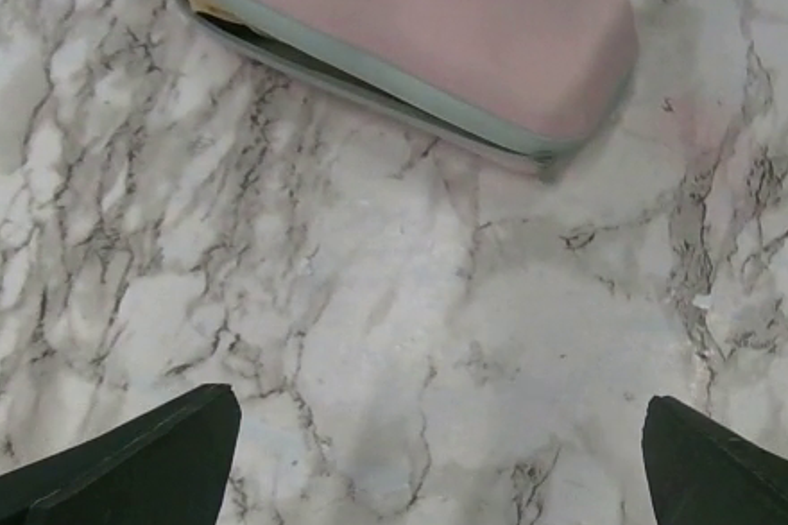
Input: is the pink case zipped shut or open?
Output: partly open
Input: How much lateral travel brings the tool tip in line with the case located at (405, 15) (centimetres)?
Output: 1.3 centimetres left
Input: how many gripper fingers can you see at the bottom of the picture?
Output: two of them
Input: After a 9 centimetres push forward along its pointing axis, is the end effector still shy of the case located at (405, 15)?
Output: yep
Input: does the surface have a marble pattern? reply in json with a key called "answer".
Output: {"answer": "yes"}
